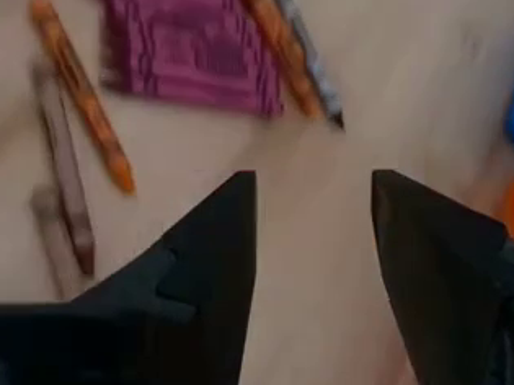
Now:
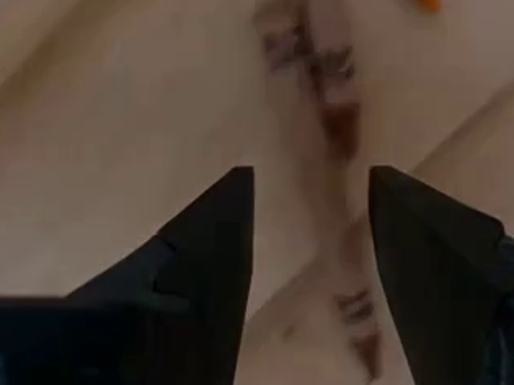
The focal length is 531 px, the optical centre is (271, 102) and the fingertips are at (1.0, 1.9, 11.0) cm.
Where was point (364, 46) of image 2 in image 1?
[96, 213]
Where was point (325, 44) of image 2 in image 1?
[76, 210]
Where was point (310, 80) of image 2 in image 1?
[67, 231]
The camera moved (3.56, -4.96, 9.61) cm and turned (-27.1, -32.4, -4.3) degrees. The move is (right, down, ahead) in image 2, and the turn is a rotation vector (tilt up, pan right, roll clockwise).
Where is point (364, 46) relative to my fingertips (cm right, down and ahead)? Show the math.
In image 1: (96, 213)
Lens distortion: small
Without the rotation = (96, 213) rotated by (27.1, 32.4, 4.3) degrees = (412, -52)
Disparity in y = -52 - 46 = -98 px
Pixels from centre = -52 - 102 = -154 px
Depth = (focal length * move down - pixels from centre * move ahead) / disparity = (531 * (-4.96) - (-154) * 9.61) / (-98) = (-2633.76 - (-1479.94)) / (-98) = -1153.82 / (-98) = 11.8 cm
Right of the camera = (x - centre x) * depth / focal length = (364 - 271) * 11.8 / 531 = 2.1 cm
Down from the camera = (y - centre y) * depth / focal length = (46 - 102) * 11.8 / 531 = -1.2 cm
From the fingertips = (right, down, depth) - fingertips = (2.1, -1.2, 11.8) - (1.0, 1.9, 11.0) = (1.1, -3.1, 0.8) cm
If I closed now, would that point be between the fingertips? no
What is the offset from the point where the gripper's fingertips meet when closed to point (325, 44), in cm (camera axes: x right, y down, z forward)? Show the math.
In image 1: (76, 210)
Lens distortion: small
Without the rotation = (76, 210) rotated by (27.1, 32.4, 4.3) degrees = (393, -56)
Disparity in y = -56 - 44 = -100 px
Pixels from centre = -56 - 102 = -158 px
Depth = (focal length * move down - pixels from centre * move ahead) / disparity = (531 * (-4.96) - (-158) * 9.61) / (-100) = (-2633.76 - (-1518.38)) / (-100) = -1115.38 / (-100) = 11.2 cm
Right of the camera = (x - centre x) * depth / focal length = (325 - 271) * 11.2 / 531 = 1.1 cm
Down from the camera = (y - centre y) * depth / focal length = (44 - 102) * 11.2 / 531 = -1.2 cm
From the fingertips = (right, down, depth) - fingertips = (1.1, -1.2, 11.2) - (1.0, 1.9, 11.0) = (0.1, -3.1, 0.2) cm
If I closed now, would that point be between the fingertips? no
